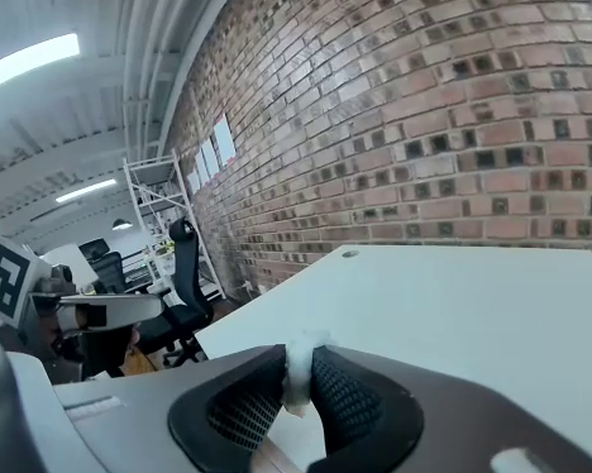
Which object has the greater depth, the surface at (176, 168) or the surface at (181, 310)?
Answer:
surface at (176, 168)
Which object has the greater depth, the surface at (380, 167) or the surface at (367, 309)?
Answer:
surface at (380, 167)
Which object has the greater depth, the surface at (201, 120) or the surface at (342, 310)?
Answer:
surface at (201, 120)
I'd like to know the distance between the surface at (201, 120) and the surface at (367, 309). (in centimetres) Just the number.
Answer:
175.6
